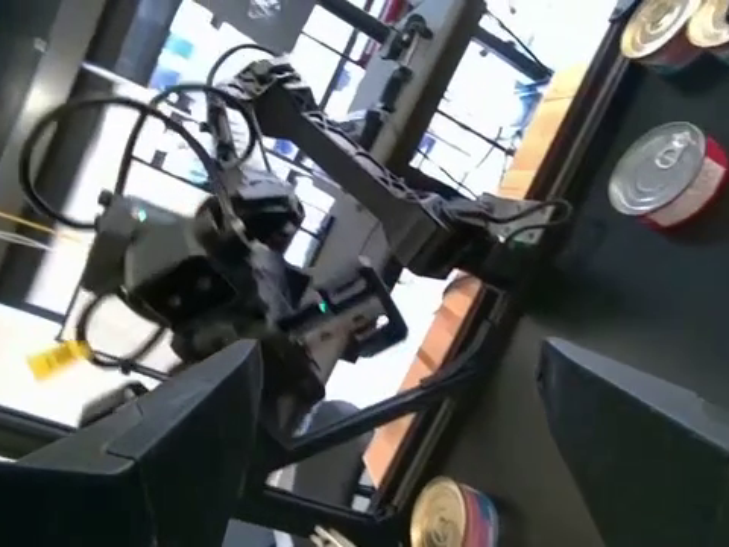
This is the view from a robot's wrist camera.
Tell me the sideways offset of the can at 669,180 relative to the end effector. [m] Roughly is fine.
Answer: right: 0.24 meters
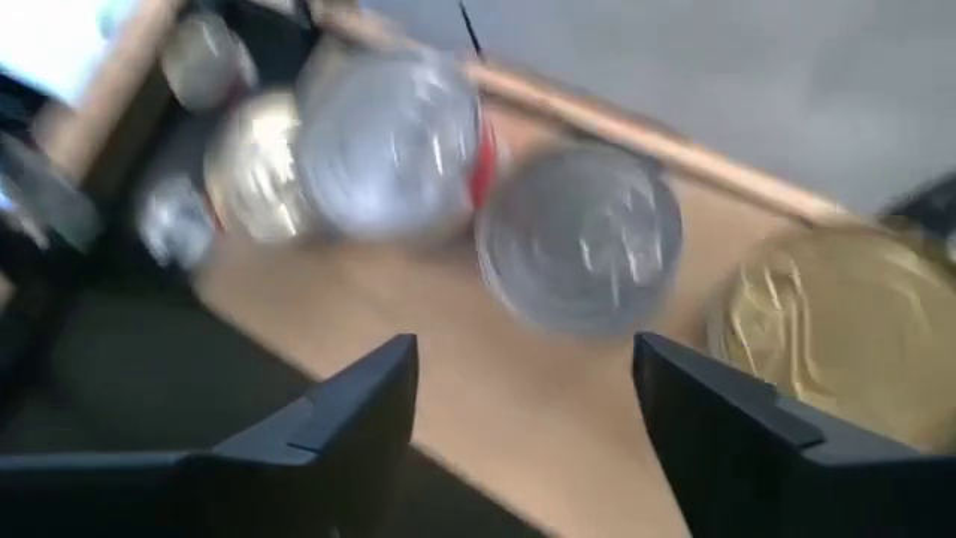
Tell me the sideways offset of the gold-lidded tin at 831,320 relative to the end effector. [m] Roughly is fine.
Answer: right: 0.12 meters
